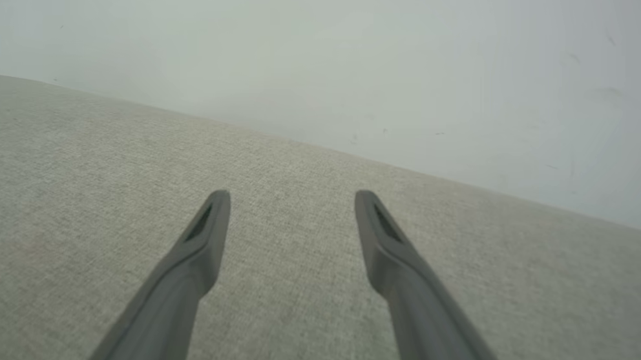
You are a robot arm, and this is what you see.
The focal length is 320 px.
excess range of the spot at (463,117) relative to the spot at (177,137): 17.1 centimetres
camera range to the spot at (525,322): 13.5 centimetres
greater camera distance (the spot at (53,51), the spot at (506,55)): The spot at (53,51)
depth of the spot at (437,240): 17.7 centimetres
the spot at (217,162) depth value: 22.0 centimetres
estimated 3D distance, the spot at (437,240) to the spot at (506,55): 31.3 centimetres
